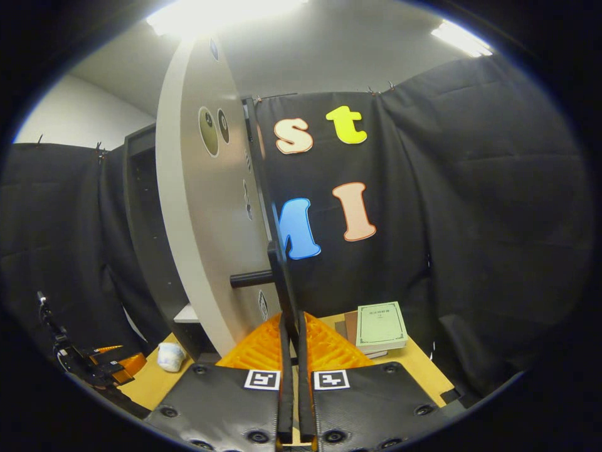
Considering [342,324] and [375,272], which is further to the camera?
[375,272]

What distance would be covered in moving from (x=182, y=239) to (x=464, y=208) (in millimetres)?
977

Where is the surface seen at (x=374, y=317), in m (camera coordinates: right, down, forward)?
(0.284, 0.390, 0.654)

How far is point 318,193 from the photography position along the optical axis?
94.0cm

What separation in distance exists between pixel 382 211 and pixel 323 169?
0.38m

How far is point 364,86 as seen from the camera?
97.3cm

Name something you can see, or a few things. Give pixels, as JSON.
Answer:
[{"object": "door handle", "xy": [281, 282]}]

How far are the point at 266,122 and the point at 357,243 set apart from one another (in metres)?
0.84

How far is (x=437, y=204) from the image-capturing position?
31.69 inches

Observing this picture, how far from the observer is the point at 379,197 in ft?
3.11

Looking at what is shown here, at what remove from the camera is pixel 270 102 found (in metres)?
0.90

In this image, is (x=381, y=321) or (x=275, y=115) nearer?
(x=381, y=321)

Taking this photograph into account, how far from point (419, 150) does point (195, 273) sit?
1099 millimetres

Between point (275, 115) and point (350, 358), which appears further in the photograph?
point (275, 115)

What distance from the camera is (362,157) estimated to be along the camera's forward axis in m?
0.95

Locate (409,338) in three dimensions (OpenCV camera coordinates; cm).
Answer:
(44.4, 50.5, 59.7)

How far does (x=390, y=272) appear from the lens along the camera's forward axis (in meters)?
0.96

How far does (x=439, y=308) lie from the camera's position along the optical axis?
0.79 metres
